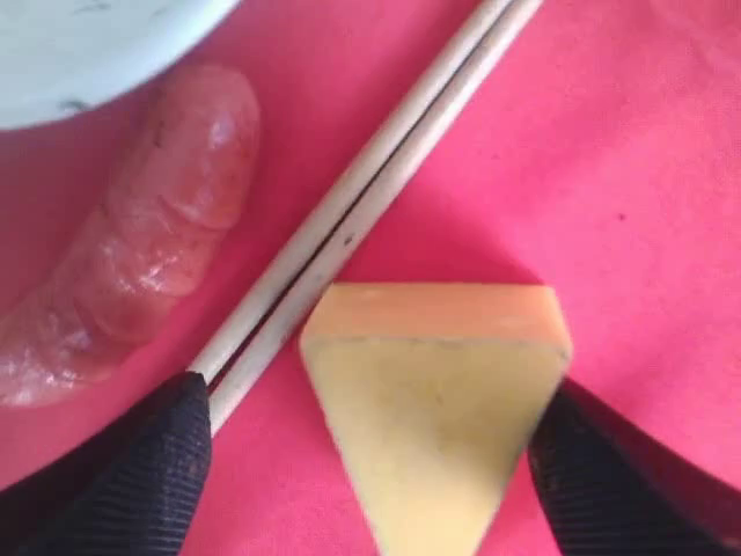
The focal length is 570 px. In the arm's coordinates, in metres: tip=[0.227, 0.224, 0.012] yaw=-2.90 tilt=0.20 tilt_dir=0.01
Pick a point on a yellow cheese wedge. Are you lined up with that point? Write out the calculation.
Yellow cheese wedge: pixel (435, 377)
Spot straight below the gripper: (365, 406)
Gap right in the image ~ 0.015 m
Gap up in the image ~ 0.015 m
Image right, in the arm's axes = (cos(yaw), sin(yaw)) = (cos(-2.90), sin(-2.90)) = (-0.971, -0.239)
Image up, in the arm's axes = (-sin(yaw), cos(yaw)) = (0.239, -0.971)
Move = gap right * image right + gap up * image up = 0.015 * (-0.971, -0.239) + 0.015 * (0.239, -0.971) = (-0.011, -0.018) m
New position = tip + move = (0.227, 0.224) + (-0.011, -0.018) = (0.216, 0.206) m
Length of the move = sqrt((-0.011)**2 + (-0.018)**2) = 0.021 m
Lined up (within 0.02 m)? 0.021 >= 0.02, so no
